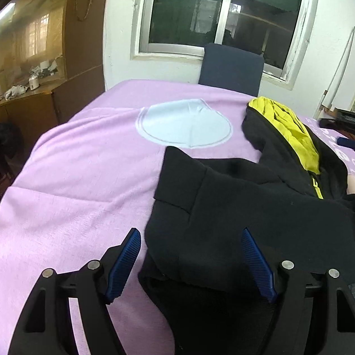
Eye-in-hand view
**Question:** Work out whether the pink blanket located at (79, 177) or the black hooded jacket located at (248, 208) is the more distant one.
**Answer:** The pink blanket sits farther back.

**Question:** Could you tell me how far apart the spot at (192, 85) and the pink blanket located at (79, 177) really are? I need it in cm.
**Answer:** Around 38.3 centimetres.

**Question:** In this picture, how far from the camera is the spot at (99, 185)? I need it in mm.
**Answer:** Somewhere near 183 millimetres.

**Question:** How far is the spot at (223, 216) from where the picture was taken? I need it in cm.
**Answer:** It's 14.1 centimetres away.

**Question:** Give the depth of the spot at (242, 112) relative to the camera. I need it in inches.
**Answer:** 13.7 inches from the camera.

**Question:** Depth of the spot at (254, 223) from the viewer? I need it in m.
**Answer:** About 0.137 metres from the camera.

